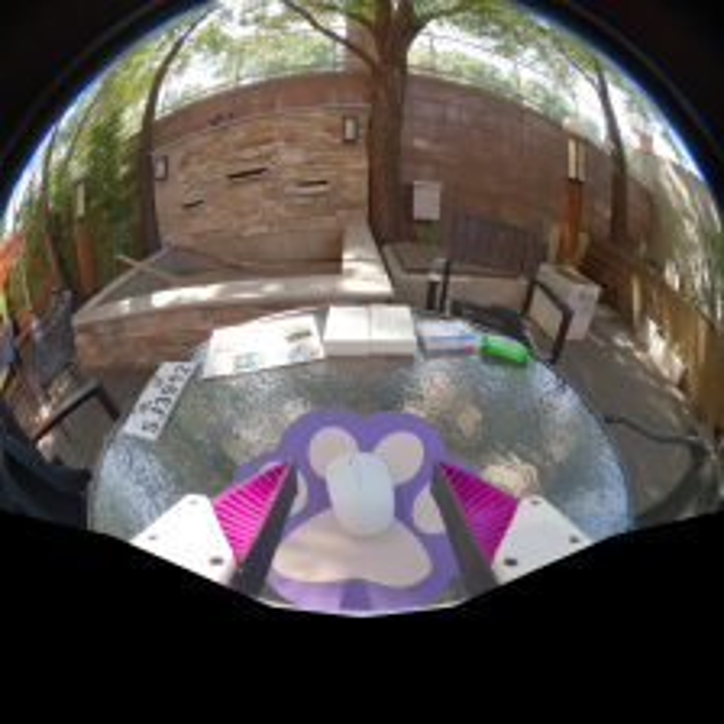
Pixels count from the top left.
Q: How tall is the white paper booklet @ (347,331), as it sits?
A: 3 cm
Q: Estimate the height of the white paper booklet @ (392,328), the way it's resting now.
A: 3 cm
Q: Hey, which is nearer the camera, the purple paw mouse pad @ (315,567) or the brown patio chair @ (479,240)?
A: The purple paw mouse pad
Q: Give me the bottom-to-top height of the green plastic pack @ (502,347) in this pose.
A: 2 cm
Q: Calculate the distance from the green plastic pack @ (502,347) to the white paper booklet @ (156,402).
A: 59 cm
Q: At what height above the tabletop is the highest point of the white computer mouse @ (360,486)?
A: 6 cm
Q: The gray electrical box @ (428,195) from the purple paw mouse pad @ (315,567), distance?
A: 324 cm
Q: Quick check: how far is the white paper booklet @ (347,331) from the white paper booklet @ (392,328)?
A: 8 cm
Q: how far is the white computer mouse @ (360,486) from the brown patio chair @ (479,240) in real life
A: 134 cm
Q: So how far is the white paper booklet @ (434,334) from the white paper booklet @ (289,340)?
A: 26 cm
